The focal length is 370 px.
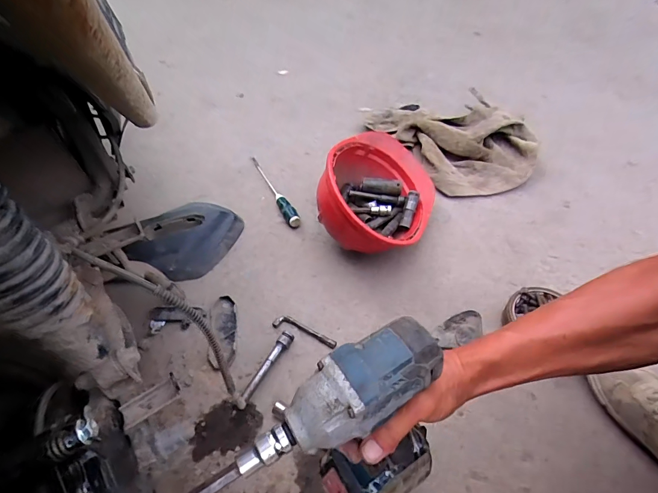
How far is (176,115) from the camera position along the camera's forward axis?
3.648 feet

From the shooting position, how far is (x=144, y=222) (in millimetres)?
779

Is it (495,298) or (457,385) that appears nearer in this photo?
(457,385)

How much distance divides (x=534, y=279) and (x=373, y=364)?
539mm

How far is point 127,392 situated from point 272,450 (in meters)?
0.149

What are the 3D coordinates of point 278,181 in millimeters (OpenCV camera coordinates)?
(-123, -159, 908)

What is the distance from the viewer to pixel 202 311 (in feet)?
2.213

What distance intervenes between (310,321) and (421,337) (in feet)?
1.231

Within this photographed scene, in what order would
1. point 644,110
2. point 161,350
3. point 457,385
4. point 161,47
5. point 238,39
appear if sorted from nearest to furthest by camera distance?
1. point 457,385
2. point 161,350
3. point 644,110
4. point 238,39
5. point 161,47

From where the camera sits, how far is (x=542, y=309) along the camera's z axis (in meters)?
0.366

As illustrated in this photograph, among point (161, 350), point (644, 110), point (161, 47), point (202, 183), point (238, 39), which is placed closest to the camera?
point (161, 350)

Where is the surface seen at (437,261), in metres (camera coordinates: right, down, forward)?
(0.209, 0.029, 0.717)

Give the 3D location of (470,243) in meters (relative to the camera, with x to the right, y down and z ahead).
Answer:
(0.282, -0.007, 0.745)

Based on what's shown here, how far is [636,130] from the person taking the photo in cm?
97.1

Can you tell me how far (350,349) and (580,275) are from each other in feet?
1.950

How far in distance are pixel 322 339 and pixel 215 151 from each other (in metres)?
0.603

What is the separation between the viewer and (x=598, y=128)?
966mm

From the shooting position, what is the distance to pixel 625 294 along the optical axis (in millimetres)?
336

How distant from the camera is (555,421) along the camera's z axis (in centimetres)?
52.1

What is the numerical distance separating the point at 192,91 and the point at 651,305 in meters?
1.227

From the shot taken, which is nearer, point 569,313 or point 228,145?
point 569,313

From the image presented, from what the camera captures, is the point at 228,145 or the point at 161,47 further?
the point at 161,47

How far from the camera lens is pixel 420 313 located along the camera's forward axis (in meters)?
0.659
